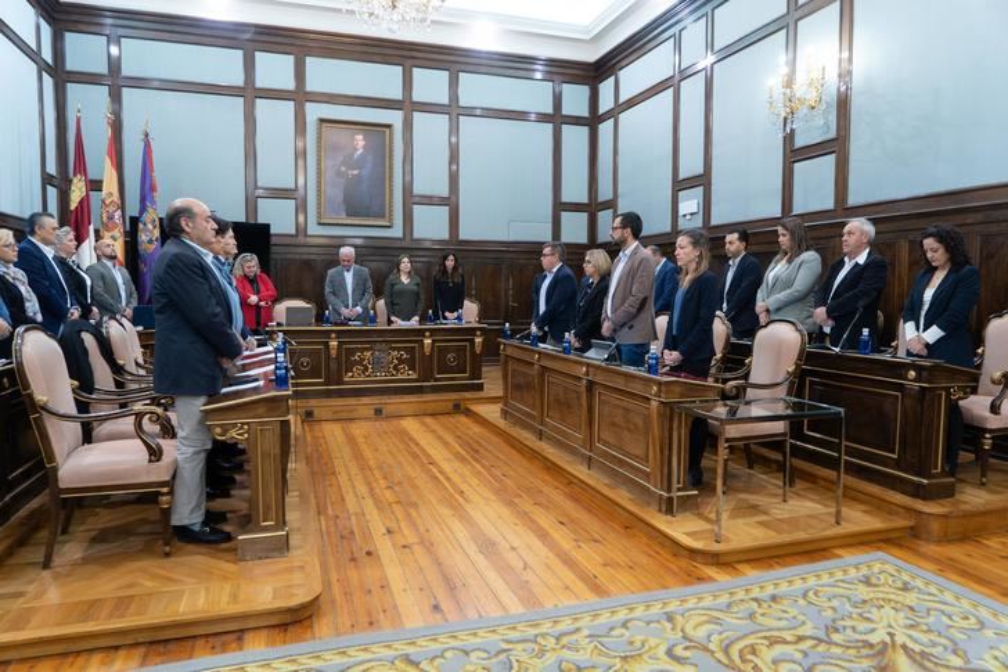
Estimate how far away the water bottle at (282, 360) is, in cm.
303.7
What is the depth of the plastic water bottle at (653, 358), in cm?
344.3
